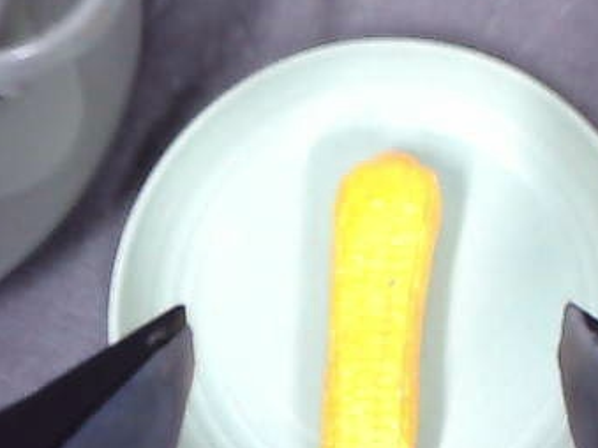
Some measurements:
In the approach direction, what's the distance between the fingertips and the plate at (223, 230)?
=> 0.172 m along the approach axis.
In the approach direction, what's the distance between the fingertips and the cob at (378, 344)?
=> 0.115 m along the approach axis.
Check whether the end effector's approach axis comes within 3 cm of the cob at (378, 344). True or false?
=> false
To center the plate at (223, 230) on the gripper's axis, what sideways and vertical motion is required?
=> Aligning the claw with the plate at (223, 230) in the gripper frame takes 0.061 m to the left and 0.064 m down.
